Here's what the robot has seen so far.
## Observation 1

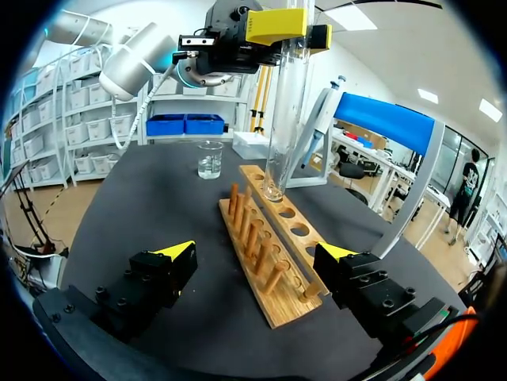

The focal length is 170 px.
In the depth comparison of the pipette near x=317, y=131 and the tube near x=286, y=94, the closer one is the tube.
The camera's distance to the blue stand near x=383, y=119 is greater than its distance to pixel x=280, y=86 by 11.5 cm.
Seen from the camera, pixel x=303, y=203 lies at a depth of 37.5 cm.
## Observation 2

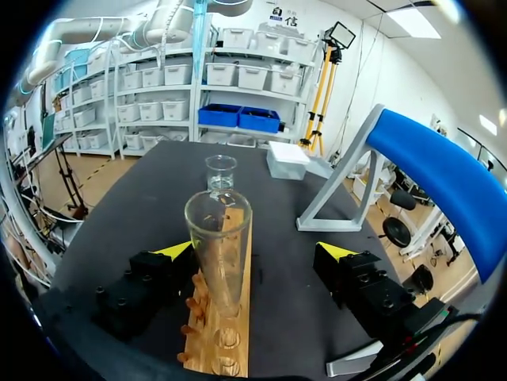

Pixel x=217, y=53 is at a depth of 138.9 cm.
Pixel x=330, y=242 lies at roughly 30.4 cm from the camera.
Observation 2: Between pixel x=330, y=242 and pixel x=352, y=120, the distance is 251.4 cm.
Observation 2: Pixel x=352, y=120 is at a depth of 213.8 cm.
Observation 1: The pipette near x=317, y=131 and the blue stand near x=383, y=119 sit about 14.3 cm from each other.
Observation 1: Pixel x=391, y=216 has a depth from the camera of 183.1 cm.
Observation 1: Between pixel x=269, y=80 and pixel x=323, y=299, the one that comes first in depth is pixel x=323, y=299.
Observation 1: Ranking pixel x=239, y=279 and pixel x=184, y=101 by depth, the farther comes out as pixel x=184, y=101.
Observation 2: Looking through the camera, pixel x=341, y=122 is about 214.0 cm away.
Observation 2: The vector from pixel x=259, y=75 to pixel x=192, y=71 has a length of 71.3 cm.
